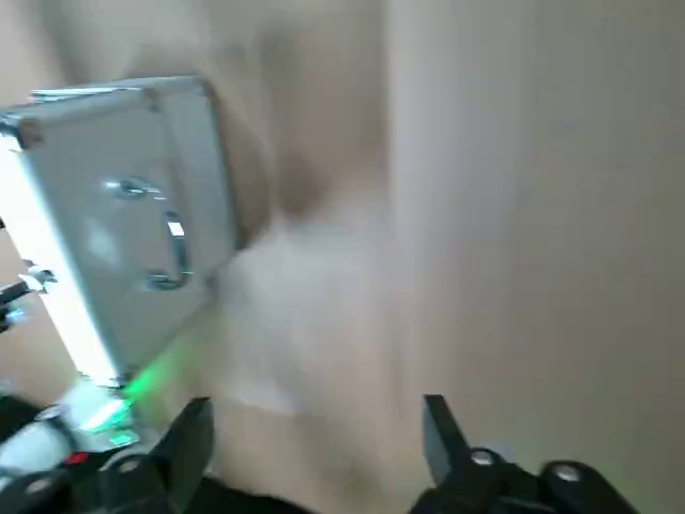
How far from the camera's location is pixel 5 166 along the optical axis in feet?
1.025

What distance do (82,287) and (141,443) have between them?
2.076 ft

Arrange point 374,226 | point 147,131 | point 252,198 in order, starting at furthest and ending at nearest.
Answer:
point 252,198 → point 374,226 → point 147,131

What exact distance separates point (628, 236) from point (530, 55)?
195 mm

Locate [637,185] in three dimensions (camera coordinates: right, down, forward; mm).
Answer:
(267, -67, 374)

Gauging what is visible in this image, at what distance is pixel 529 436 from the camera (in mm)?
556

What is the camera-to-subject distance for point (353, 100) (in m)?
0.445

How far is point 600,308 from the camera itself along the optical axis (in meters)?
0.439

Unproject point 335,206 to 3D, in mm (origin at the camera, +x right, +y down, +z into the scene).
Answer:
(-10, -65, 516)

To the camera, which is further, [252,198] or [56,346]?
[56,346]

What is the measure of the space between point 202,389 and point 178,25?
66.1 cm

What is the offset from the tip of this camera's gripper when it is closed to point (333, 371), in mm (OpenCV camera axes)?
(-8, 124, 502)

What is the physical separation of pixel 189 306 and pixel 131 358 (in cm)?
10.4

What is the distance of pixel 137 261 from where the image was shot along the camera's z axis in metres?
0.421

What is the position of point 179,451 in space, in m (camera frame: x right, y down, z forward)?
(-0.045, 0.053, 0.112)

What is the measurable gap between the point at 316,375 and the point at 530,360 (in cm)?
33.3

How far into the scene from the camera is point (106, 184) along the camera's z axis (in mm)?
377

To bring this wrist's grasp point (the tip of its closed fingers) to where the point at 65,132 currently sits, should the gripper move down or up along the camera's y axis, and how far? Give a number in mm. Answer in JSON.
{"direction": "up", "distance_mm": 157}

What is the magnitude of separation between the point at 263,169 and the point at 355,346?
0.931 feet

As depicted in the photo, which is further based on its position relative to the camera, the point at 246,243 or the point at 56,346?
the point at 56,346

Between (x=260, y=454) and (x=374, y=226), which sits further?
(x=260, y=454)

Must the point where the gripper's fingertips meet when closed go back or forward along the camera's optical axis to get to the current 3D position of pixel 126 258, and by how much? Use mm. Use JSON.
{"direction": "forward", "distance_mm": 251}

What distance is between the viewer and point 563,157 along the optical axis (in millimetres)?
388

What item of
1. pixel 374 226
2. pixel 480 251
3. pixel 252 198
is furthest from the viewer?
pixel 252 198

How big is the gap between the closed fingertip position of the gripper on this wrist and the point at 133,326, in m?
0.335

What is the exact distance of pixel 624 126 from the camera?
358mm

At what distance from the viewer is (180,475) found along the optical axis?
0.371 ft
